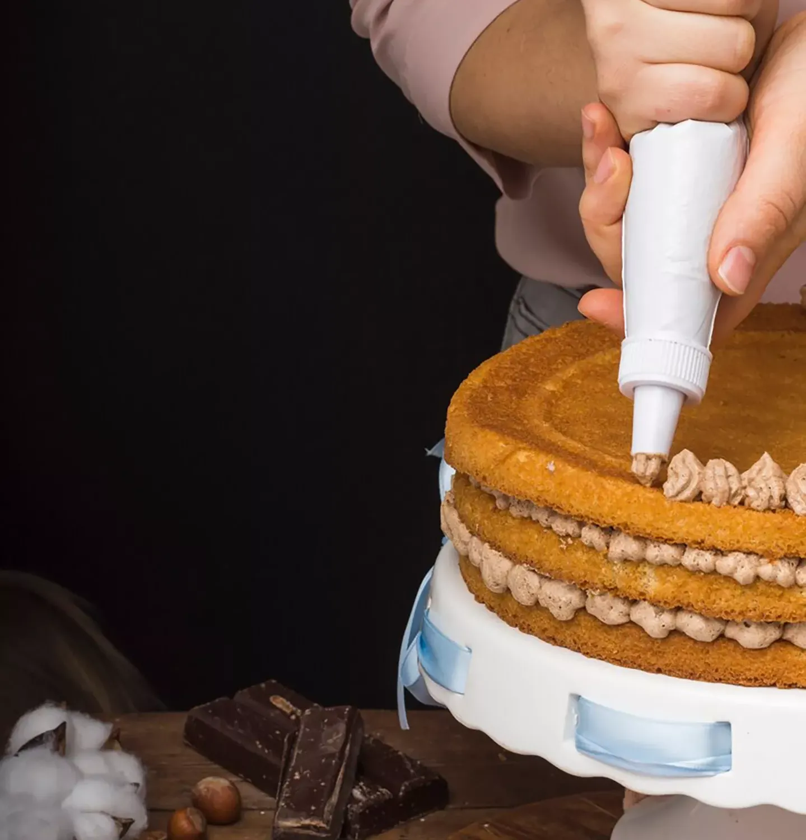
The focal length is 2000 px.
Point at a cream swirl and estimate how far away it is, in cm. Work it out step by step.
Location: (765, 484)
Edge pixels: (764, 453), (765, 510)
Apparent size = √((765 − 764)² + (510 − 453)²) = 57 px
Real size ≈ 2.1 cm
Depth = focal length × real size ÷ apparent size = 2000 × 2.1 ÷ 57 = 73.7 cm
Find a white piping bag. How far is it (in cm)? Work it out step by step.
Location: (671, 274)
Edge pixels: (646, 483), (689, 120)
Apparent size = √((689 − 646)² + (483 − 120)²) = 366 px
Real size ≈ 13.2 cm
Depth = focal length × real size ÷ apparent size = 2000 × 13.2 ÷ 366 = 72.1 cm
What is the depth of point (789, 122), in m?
0.719
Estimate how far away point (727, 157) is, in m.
0.720
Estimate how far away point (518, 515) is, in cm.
77.5
